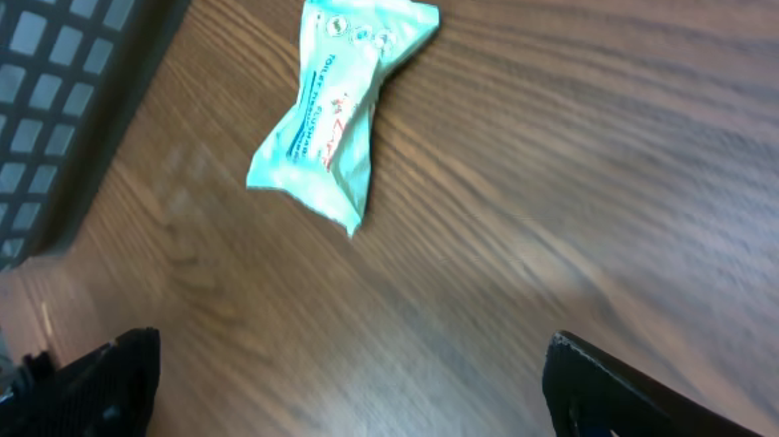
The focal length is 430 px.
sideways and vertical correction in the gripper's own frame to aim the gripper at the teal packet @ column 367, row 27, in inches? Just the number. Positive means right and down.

[0.3, -2.3]

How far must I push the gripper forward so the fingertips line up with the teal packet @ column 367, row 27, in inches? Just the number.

6.6

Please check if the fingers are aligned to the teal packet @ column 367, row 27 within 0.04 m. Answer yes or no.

No

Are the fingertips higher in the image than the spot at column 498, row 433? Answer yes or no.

Yes

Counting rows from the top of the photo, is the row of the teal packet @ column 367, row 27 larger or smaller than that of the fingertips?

Smaller

